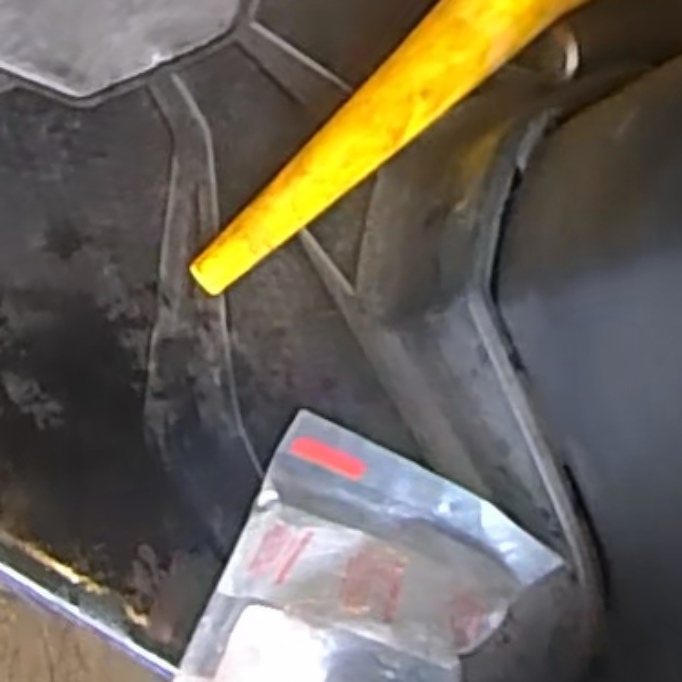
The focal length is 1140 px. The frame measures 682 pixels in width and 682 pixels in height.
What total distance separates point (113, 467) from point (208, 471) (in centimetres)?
3.1

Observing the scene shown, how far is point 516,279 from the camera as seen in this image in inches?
12.84

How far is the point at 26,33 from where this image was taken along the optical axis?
0.371m

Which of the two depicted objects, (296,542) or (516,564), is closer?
(296,542)

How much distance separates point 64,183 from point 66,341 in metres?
0.053

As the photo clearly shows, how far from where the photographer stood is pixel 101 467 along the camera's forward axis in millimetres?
358

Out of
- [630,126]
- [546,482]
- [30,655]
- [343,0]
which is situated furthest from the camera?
[30,655]

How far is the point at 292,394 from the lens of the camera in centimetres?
37.7

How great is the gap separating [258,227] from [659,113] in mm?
130

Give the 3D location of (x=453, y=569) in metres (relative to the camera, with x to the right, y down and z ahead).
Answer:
(0.034, 0.069, 0.349)

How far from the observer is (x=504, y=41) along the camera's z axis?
383 millimetres

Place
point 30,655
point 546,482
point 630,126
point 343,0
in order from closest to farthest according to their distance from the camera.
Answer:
1. point 630,126
2. point 546,482
3. point 343,0
4. point 30,655

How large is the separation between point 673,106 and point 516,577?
0.494 feet

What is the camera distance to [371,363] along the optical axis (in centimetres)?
38.7

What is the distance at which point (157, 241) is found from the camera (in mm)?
375

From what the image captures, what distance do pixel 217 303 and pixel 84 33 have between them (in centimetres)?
10.1

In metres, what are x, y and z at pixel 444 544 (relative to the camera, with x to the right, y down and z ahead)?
(0.031, 0.062, 0.349)

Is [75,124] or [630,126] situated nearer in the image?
[630,126]

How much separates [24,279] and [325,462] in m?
0.117

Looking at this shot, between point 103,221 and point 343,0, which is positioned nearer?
point 103,221

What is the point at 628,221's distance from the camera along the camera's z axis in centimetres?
28.5

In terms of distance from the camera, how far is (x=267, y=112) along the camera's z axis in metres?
0.391

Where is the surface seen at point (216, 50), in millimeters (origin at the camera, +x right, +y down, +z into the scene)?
(-43, -100, 391)
